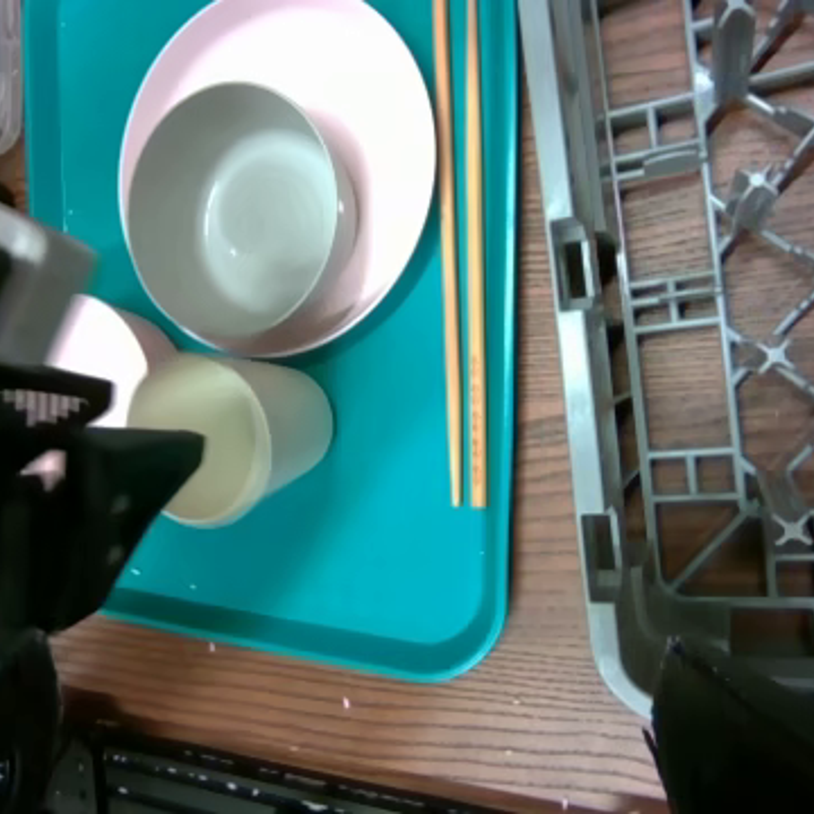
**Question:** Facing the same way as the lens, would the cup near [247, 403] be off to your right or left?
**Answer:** Left.

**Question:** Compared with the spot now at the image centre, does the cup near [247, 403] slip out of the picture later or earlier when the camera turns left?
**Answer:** Later.

